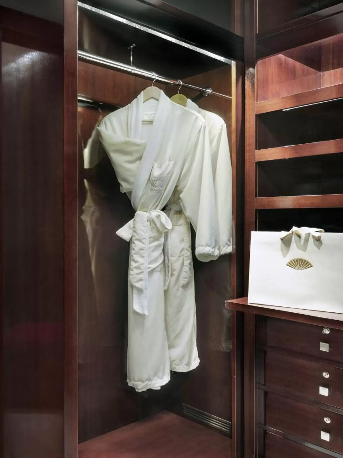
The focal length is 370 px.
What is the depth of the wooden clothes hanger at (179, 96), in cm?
193.8
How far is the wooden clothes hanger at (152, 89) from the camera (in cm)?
184.3
